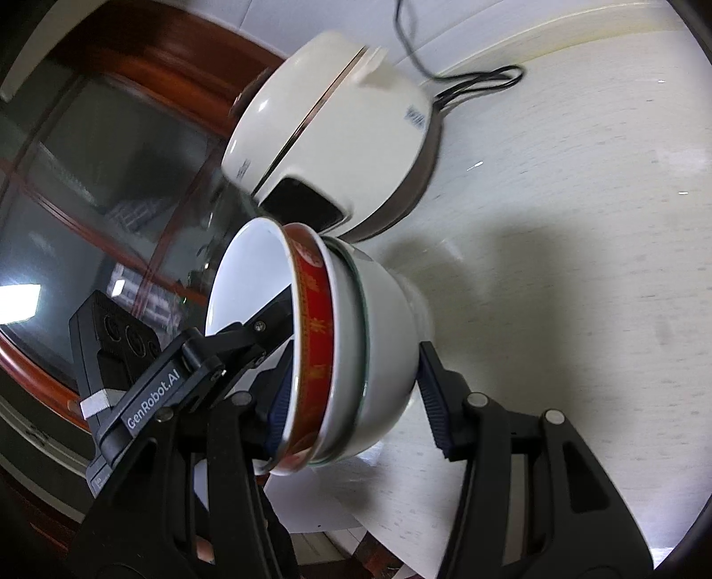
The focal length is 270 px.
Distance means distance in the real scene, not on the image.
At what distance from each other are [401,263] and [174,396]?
0.814 feet

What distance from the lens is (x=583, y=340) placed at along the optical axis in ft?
0.39

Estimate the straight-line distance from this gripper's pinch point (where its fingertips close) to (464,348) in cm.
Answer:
9.8

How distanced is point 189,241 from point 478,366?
1.590 feet

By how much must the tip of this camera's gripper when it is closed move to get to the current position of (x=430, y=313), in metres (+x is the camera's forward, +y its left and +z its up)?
(0.099, -0.059, 0.008)

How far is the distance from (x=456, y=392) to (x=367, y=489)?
17.5 centimetres

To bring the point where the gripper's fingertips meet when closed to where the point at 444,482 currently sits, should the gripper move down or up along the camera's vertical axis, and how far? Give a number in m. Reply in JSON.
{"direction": "down", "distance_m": 0.103}

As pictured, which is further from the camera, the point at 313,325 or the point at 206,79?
the point at 206,79

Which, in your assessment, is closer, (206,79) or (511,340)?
(511,340)

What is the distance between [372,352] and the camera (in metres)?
0.09

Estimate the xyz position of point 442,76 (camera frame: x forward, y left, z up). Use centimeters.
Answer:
(30.8, -12.1, 29.8)

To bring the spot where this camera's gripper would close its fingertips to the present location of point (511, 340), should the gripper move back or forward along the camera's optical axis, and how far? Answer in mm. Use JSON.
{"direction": "forward", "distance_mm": 32}

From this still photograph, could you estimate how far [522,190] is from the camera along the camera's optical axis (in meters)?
0.20

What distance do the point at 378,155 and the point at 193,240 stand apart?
391 mm

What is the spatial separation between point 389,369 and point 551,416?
61mm

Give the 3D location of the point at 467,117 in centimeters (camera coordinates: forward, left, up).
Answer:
(30.6, -14.8, 22.2)

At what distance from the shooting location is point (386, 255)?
12.50 inches

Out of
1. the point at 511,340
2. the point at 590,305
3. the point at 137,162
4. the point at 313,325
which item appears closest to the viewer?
the point at 313,325

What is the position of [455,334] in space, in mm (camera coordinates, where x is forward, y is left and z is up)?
(200, -75, -42)

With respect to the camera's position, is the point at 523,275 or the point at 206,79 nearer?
the point at 523,275

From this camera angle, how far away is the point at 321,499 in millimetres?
211

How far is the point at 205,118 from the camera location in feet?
1.25

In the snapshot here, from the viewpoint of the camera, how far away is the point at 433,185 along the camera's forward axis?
30.7 centimetres

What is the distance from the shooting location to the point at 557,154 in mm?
177

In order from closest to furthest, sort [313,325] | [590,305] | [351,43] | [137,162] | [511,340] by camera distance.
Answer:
[313,325] < [590,305] < [511,340] < [351,43] < [137,162]

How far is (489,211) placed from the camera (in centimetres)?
22.3
